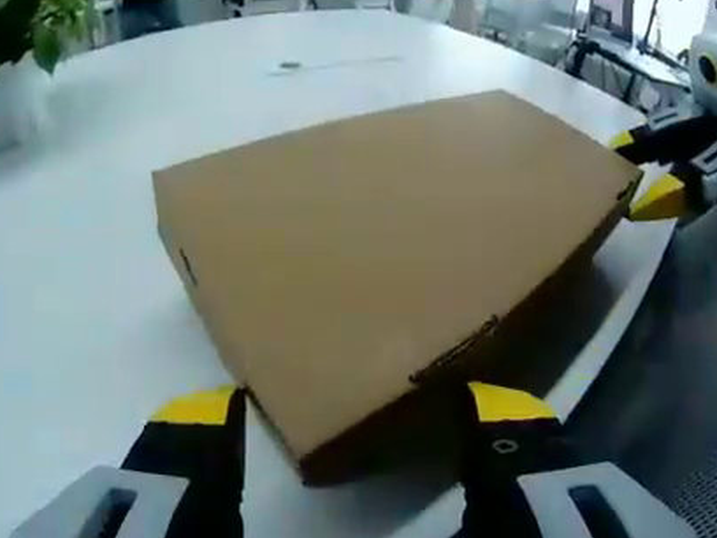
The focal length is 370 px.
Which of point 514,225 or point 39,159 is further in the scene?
point 39,159

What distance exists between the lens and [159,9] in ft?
6.393

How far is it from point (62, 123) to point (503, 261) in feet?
1.969

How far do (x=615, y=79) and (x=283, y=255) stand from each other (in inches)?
88.81

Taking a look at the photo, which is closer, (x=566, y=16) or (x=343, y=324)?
(x=343, y=324)

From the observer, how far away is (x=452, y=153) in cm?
19.0

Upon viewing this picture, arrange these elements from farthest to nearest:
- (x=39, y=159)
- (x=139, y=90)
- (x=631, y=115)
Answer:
(x=631, y=115)
(x=139, y=90)
(x=39, y=159)

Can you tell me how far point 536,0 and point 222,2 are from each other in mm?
3633

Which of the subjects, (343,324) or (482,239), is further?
(482,239)

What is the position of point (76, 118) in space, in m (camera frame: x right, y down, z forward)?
(-0.428, -0.211, 0.404)

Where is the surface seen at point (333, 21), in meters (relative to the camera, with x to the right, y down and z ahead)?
(-0.072, -0.688, 0.873)

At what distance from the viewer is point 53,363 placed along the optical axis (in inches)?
6.92

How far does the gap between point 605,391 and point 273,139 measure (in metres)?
0.262

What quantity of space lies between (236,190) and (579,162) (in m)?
0.216

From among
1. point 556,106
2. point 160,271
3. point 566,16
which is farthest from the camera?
point 566,16

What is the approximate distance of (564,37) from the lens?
1.845 meters

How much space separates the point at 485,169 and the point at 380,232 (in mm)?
84

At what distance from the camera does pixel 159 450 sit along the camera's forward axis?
0.247 feet

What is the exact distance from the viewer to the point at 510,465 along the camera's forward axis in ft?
0.236

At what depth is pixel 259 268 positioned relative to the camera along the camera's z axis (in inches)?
4.84

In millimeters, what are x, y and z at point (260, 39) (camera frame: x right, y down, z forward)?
(-222, -511, 698)

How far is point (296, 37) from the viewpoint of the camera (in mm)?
714

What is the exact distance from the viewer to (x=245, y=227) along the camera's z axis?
0.135 meters
